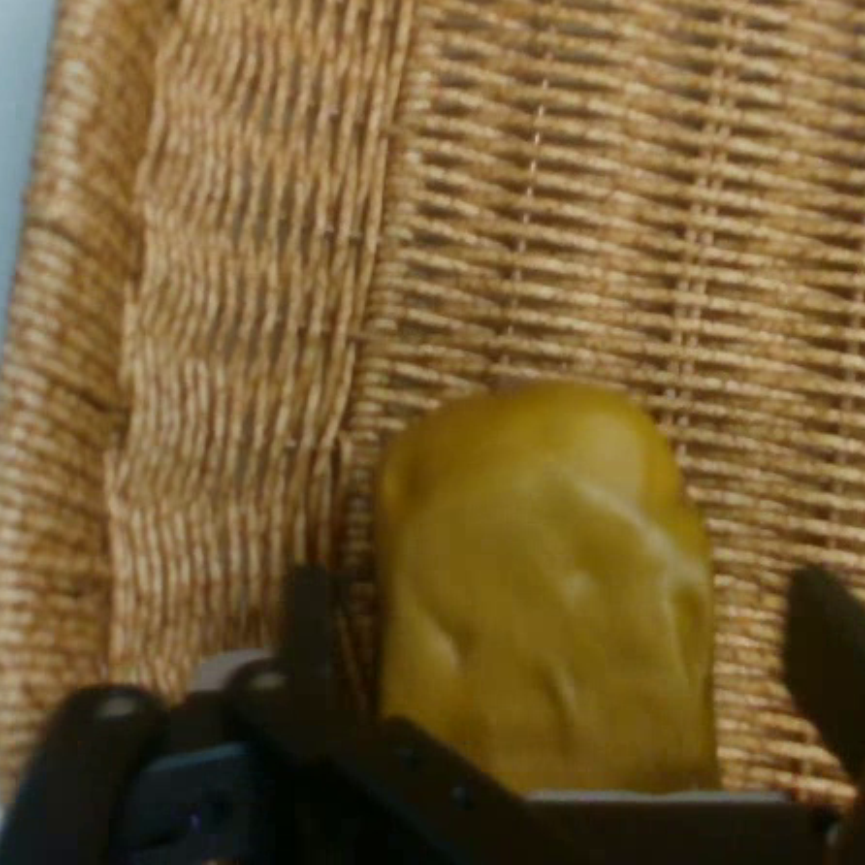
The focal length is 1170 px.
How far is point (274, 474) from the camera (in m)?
0.225
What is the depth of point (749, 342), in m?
0.225
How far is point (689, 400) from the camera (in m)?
0.224
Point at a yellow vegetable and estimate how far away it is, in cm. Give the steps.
Position in the image: (544, 549)
Edges: (384, 592), (710, 585)
Span in the image = √((710 − 384)² + (592 − 585)²) = 326 px
Physical span ≈ 5.0 cm
Depth = focal length × physical span / span in the image = 1170 × 5.0 / 326 = 17.9 cm
